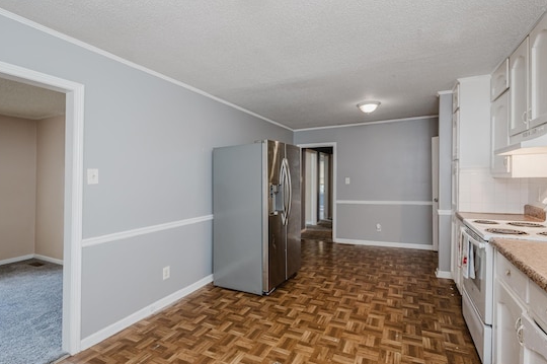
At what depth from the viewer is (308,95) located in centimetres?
353

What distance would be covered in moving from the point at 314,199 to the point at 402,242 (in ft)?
10.6

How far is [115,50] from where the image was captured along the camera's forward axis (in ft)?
7.72

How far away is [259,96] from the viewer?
360 centimetres

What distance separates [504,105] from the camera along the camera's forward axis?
234 centimetres

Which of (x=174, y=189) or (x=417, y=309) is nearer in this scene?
(x=417, y=309)

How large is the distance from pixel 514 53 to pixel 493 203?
1435 mm

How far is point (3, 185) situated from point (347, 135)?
5645 mm

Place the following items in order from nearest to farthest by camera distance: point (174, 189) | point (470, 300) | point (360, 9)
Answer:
1. point (360, 9)
2. point (470, 300)
3. point (174, 189)

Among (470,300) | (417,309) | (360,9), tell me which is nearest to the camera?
(360,9)

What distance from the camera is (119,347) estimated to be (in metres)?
2.16

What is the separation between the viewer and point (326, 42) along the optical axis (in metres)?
2.13

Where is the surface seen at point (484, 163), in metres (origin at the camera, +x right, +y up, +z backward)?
(2.21, 0.19, -2.73)

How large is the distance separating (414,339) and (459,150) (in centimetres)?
198

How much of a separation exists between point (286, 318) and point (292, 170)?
1695mm

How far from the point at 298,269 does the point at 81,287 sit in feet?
7.62

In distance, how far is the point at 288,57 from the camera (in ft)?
7.98

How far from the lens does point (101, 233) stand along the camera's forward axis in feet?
7.55

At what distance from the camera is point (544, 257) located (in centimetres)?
122

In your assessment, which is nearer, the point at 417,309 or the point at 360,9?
the point at 360,9

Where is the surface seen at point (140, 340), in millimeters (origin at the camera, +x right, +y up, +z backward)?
(-1051, -1260, -2237)

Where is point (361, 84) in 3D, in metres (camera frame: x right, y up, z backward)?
(0.99, 1.09, -3.06)

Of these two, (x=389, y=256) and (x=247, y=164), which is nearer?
(x=247, y=164)
